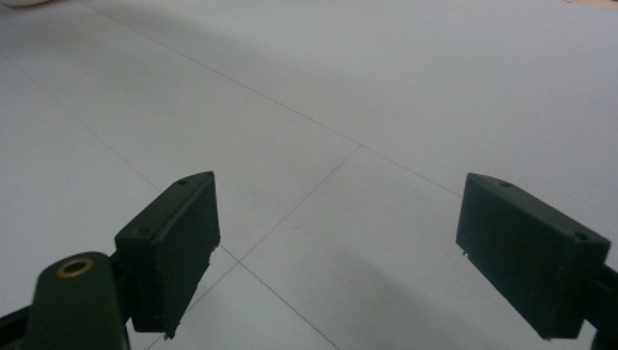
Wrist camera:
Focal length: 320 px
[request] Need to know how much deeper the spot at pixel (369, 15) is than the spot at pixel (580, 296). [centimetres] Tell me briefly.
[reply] 23.7 cm behind.
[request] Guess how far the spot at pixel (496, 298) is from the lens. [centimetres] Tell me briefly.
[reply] Estimated at 12.3 cm.
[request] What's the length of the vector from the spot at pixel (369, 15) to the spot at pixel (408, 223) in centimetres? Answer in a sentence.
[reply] It's about 23.2 cm.
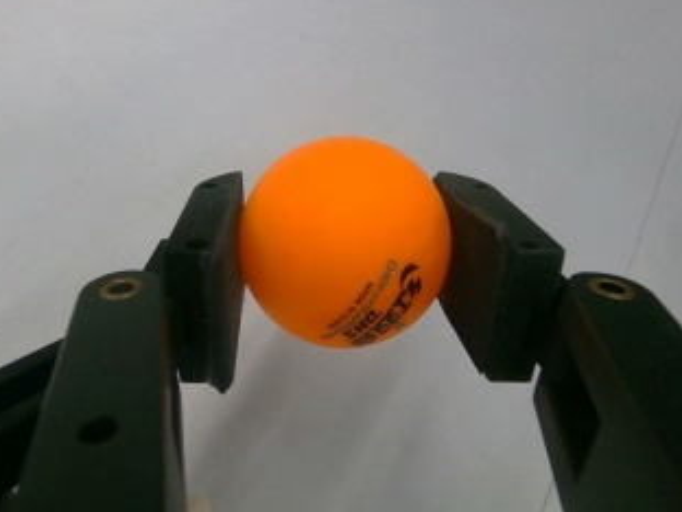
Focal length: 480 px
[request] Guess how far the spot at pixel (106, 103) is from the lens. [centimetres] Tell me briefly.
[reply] Estimated at 17.3 cm.
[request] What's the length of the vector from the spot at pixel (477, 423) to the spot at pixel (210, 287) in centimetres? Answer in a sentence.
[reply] It's about 10.8 cm.
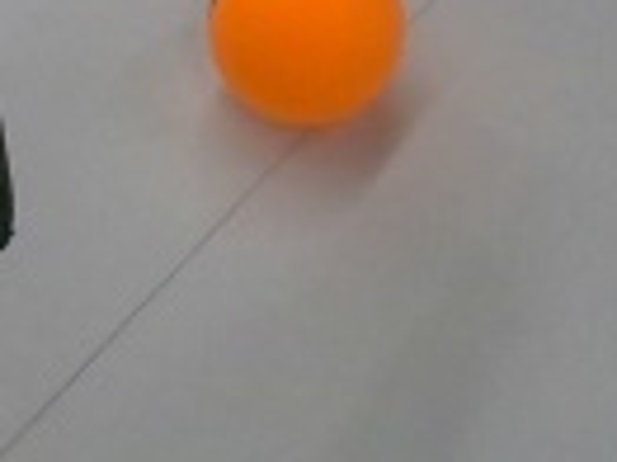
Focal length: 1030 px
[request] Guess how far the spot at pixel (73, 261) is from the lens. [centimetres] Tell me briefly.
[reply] Estimated at 20.4 cm.
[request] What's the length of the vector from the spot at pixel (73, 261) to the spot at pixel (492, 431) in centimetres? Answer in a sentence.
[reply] It's about 8.6 cm.
